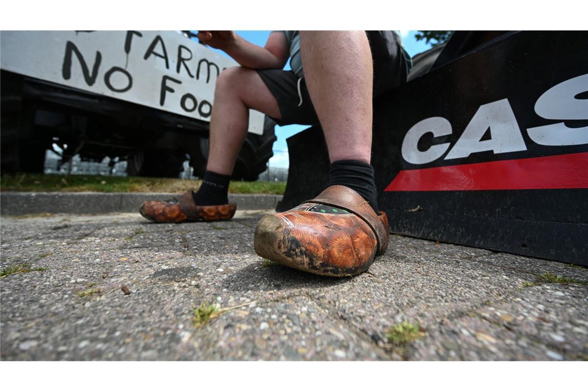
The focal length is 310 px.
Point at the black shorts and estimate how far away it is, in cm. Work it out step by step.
Pixel: (306, 112)
Edges: (278, 101), (404, 55)
Apparent size = sqrt((404 - 278)^2 + (101 - 55)^2) = 134 px
True size: about 45.3 cm
Depth = focal length * true size / apparent size = 310 * 45.3 / 134 = 104.8 cm
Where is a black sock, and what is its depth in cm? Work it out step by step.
Pixel: (355, 178)
Edges: (332, 163), (377, 194)
Apparent size = sqrt((377 - 332)^2 + (194 - 163)^2) = 55 px
True size: about 12.1 cm
Depth = focal length * true size / apparent size = 310 * 12.1 / 55 = 68.2 cm
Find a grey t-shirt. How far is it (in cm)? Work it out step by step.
Pixel: (298, 59)
Edges: (290, 51), (409, 55)
Apparent size = sqrt((409 - 290)^2 + (55 - 51)^2) = 119 px
True size: about 42.1 cm
Depth = focal length * true size / apparent size = 310 * 42.1 / 119 = 109.7 cm
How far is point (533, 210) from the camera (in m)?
0.736
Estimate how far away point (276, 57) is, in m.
1.151
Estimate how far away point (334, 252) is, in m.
0.551
